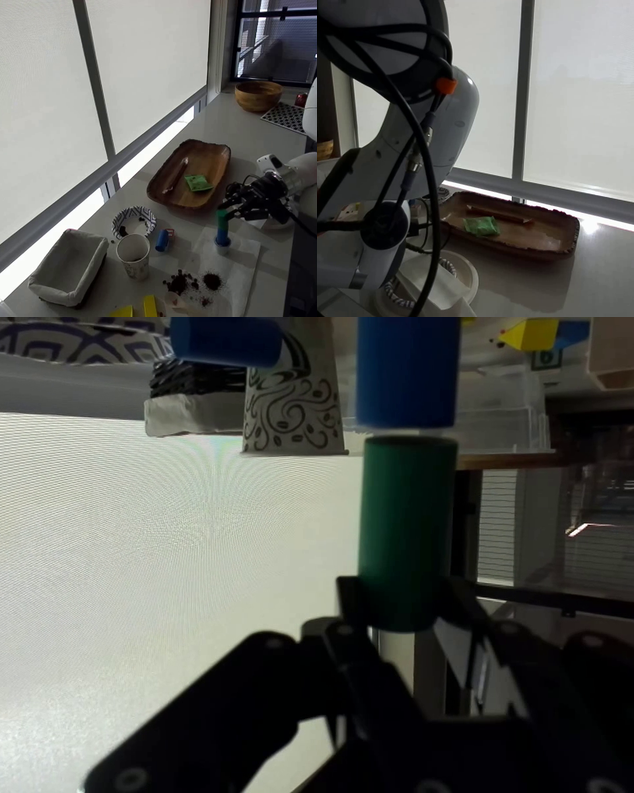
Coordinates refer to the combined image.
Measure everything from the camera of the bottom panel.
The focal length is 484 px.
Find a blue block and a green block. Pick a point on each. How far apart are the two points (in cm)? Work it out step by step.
Blue block: pixel (407, 372), depth ≈ 13.3 cm
Green block: pixel (407, 521), depth ≈ 14.2 cm
Gap in the image plane ≈ 4.0 cm
Depth gap = 14.2 - 13.3 = 0.9 cm
Straight-line distance = sqrt(gap in the image plane^2 + depth gap^2) = sqrt(4.0^2 + 0.9^2) = 4.1 cm
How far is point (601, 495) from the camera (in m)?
1.278
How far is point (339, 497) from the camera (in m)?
1.083
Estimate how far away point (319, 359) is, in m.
0.353
